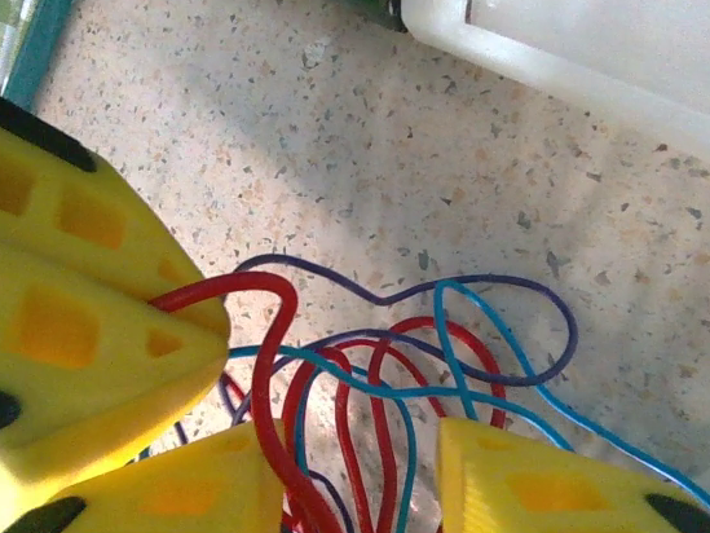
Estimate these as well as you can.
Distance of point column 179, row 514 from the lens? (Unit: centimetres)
6.3

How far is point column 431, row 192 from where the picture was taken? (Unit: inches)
5.1

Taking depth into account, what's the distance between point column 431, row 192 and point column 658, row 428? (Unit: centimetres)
7.2

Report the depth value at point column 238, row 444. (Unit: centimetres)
8.0

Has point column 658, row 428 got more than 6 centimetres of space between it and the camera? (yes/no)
yes

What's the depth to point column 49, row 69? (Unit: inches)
8.8

